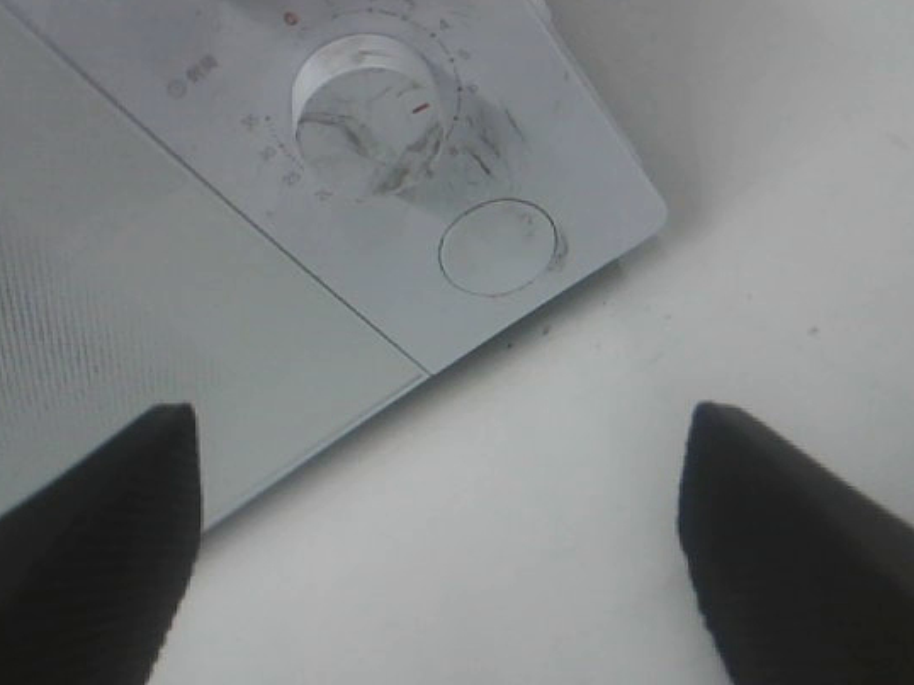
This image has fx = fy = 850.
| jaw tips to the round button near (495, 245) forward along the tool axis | 13.1 centimeters |
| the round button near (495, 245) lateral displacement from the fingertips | right 1.9 centimeters |
